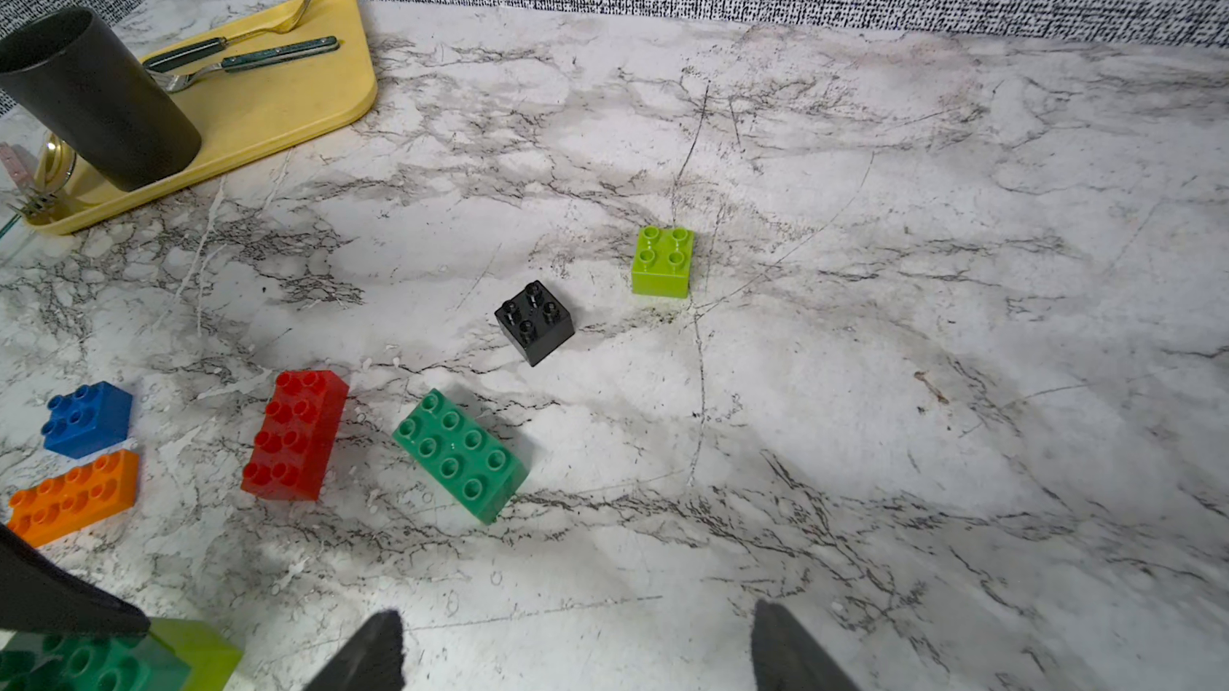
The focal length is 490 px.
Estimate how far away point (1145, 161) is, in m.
0.281
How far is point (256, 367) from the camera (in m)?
0.312
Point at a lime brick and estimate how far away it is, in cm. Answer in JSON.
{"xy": [190, 639], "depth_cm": 21.6}
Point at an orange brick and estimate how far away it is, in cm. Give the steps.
Pixel: (83, 496)
Endpoints: (65, 474), (87, 525)
Size in the image = sqrt((87 - 65)^2 + (525 - 474)^2) = 56 px
Physical size ≈ 3.1 cm
Depth = focal length * physical size / size in the image = 490 * 3.1 / 56 = 27.1 cm
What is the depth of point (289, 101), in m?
0.446
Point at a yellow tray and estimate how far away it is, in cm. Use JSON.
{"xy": [258, 111], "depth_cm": 44.5}
